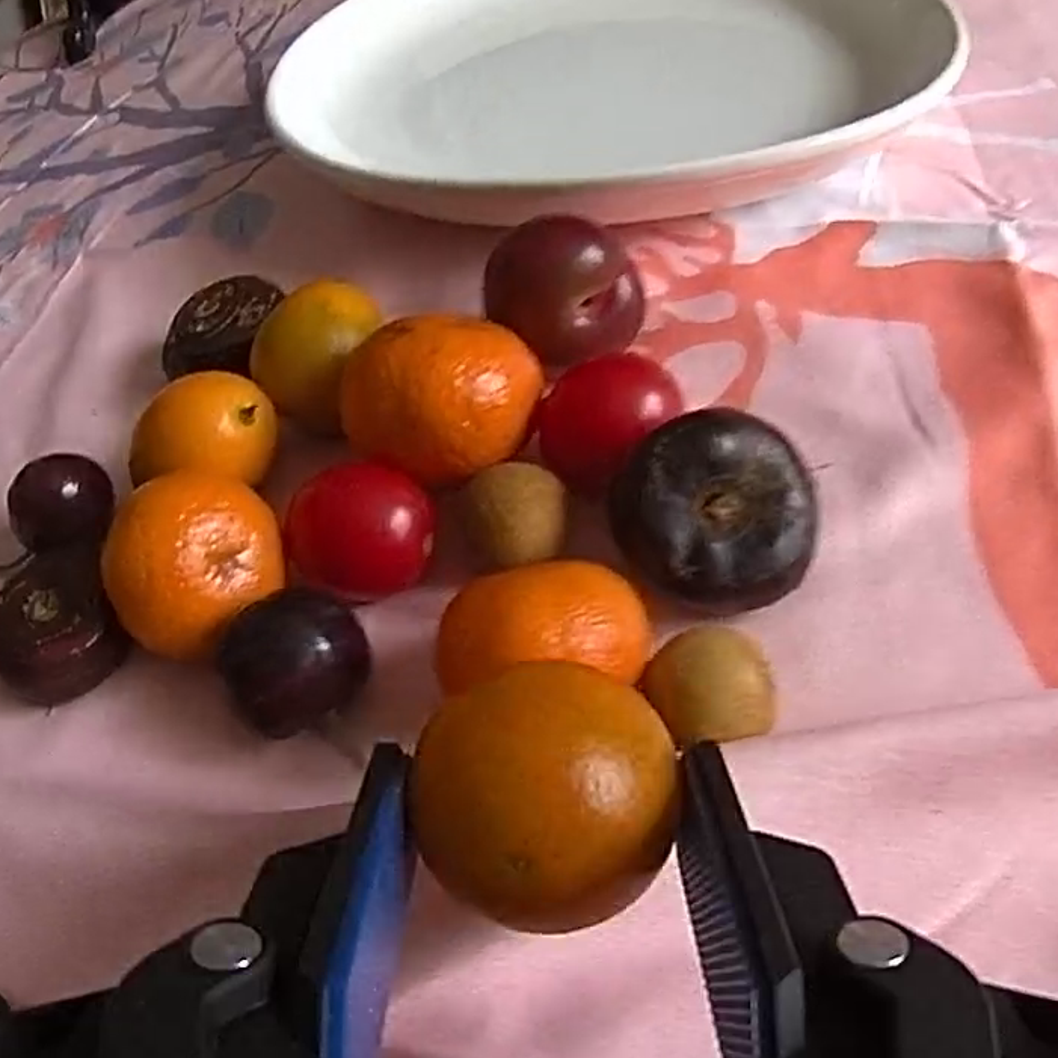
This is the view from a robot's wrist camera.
Operator: If a detector's box for the small brown fruit at pixel (510, 507) landed squarely on the dark wrinkled fruit at pixel (713, 507), is the box displaced to the right or left of where it belongs?
Robot: right
Operator: Numbering them 1 and 2 from the left in this photo, which gets number 1, the small brown fruit at pixel (510, 507) or the dark wrinkled fruit at pixel (713, 507)?
Robot: the small brown fruit
